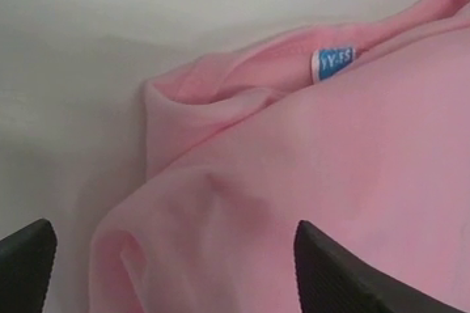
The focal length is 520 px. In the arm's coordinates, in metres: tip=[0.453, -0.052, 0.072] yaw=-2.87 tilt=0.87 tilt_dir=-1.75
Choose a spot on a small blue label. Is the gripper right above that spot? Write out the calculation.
Small blue label: at (333, 63)
Spot straight below the gripper: (147, 218)
Offset right in the image ≈ 0.100 m
Offset up in the image ≈ 0.055 m
Image right, in the arm's axes = (cos(yaw), sin(yaw)) = (cos(-2.87), sin(-2.87)) = (-0.963, -0.268)
Image up, in the arm's axes = (-sin(yaw), cos(yaw)) = (0.268, -0.963)
Move = offset right · image right + offset up · image up = 0.100 · (-0.963, -0.268) + 0.055 · (0.268, -0.963) = (-0.082, -0.080) m
Goal = tip + move = (0.453, -0.052) + (-0.082, -0.080) = (0.371, -0.132) m
Length of the move = √((-0.082)² + (-0.080)²) = 0.115 m
Lined up (within 0.02 m)? 0.115 ≥ 0.02, so no
